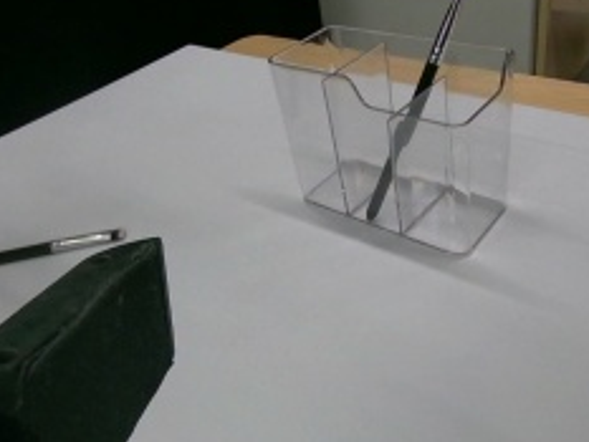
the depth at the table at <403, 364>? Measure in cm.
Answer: I'd say 25.6 cm.
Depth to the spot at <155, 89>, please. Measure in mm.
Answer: 592 mm.
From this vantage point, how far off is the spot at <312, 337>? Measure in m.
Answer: Close to 0.282 m.
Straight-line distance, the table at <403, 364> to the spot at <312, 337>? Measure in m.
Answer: Close to 0.050 m.
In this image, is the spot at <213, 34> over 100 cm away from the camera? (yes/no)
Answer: Yes
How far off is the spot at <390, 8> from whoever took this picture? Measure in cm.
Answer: That's 160.8 cm.
